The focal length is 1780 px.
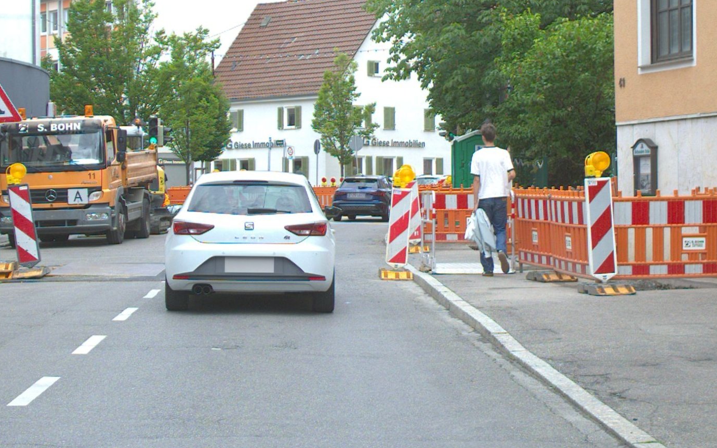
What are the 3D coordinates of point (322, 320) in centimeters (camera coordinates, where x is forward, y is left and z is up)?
(1750, 35, -94)

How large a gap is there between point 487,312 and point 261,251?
2.37m

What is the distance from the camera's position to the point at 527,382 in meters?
12.8

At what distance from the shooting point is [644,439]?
32.7ft

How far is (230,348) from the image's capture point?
1467 cm

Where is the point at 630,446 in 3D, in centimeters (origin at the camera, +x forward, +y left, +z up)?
(1000, -151, -123)

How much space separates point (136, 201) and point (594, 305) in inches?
765

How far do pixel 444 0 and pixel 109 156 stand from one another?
738 centimetres

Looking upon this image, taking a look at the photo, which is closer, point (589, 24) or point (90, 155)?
point (589, 24)

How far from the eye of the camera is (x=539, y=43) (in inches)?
1240

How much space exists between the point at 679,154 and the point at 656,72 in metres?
1.19

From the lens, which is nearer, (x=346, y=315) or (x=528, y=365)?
(x=528, y=365)

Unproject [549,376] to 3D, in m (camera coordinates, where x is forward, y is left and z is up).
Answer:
(13.20, -1.41, -1.12)

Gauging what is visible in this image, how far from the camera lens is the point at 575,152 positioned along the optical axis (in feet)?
102

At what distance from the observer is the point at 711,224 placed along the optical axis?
19627 mm

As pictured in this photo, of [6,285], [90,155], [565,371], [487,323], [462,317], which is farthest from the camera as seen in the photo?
[90,155]

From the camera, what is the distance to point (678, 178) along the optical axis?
75.9ft

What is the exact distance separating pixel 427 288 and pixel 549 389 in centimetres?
1045

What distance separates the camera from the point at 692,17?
23.4 m

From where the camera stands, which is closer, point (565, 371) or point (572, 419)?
point (572, 419)

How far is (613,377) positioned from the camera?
12.7 m

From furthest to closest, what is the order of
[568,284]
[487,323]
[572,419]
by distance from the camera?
[568,284]
[487,323]
[572,419]

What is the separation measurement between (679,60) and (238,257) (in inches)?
337
